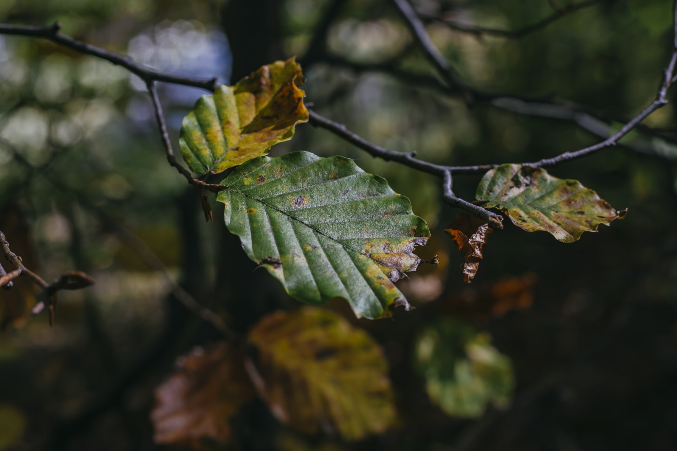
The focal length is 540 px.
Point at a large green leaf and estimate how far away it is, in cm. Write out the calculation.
Location: (324, 229)
Edges: (225, 180), (414, 269)
Size in pixels = √((414 − 225)² + (269 − 180)²) = 209 px
True size ≈ 7.0 cm
Depth = focal length × true size ÷ size in pixels = 540 × 7.0 ÷ 209 = 18.1 cm
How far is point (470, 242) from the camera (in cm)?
17.0
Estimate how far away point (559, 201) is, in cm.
18.8
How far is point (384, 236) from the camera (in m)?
0.178
